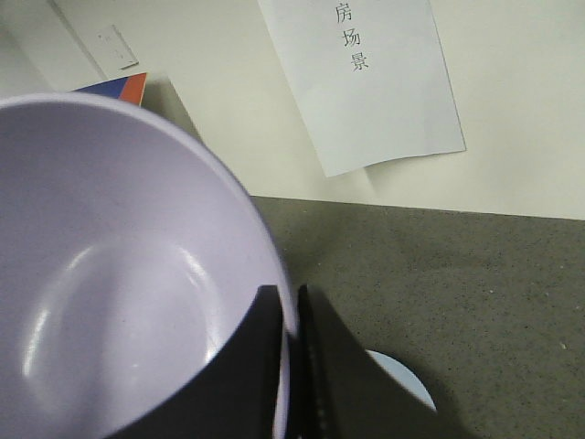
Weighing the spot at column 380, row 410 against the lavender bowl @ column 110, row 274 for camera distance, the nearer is the spot at column 380, row 410.
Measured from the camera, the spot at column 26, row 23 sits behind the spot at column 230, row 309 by 94.3 cm.
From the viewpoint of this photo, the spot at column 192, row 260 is 16.1 cm away.
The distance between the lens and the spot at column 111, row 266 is 16.6 cm.
